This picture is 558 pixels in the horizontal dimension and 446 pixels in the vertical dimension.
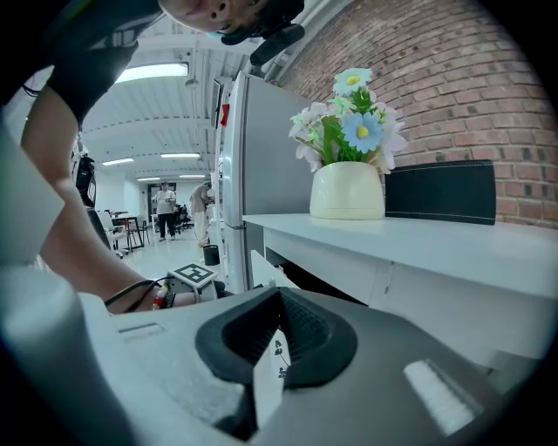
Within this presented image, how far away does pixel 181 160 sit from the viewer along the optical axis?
2.988 meters

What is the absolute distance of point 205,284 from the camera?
0.180 meters

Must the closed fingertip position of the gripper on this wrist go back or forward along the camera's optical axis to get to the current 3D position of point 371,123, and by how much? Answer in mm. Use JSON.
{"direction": "back", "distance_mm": 22}

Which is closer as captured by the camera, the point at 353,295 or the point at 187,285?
the point at 353,295

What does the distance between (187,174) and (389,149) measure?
4.118 m

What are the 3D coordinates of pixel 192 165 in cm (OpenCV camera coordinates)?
(-235.3, -152.6, 313.4)

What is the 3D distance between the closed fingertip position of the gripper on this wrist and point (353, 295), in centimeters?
10.3

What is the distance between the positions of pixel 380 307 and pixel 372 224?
0.275 ft

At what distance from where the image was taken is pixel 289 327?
0.087m

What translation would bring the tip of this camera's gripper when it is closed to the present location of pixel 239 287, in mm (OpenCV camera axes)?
(-168, 252, 450)

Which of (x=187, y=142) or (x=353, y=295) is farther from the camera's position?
(x=187, y=142)

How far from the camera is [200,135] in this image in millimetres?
2619

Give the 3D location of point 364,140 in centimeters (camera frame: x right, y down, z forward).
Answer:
(7.1, -6.7, 8.8)

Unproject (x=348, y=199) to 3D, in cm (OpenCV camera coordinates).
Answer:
(8.6, -2.7, 15.0)

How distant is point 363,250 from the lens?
0.073 meters

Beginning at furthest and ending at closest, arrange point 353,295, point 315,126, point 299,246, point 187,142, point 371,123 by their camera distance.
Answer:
point 187,142, point 299,246, point 315,126, point 353,295, point 371,123

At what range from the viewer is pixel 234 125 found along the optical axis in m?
0.517

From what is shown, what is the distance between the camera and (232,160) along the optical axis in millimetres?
527

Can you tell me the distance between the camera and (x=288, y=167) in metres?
0.656

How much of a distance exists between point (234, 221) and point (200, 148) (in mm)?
3711

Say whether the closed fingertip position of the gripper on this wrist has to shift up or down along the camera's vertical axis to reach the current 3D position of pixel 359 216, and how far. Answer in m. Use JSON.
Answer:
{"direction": "up", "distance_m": 0.059}

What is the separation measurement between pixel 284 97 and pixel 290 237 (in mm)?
887

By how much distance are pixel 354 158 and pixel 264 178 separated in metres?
0.490

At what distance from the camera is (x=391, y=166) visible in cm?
13.7

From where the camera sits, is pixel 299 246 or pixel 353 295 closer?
pixel 353 295

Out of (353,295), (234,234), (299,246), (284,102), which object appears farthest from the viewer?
(284,102)

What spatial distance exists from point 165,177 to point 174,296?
4.190 meters
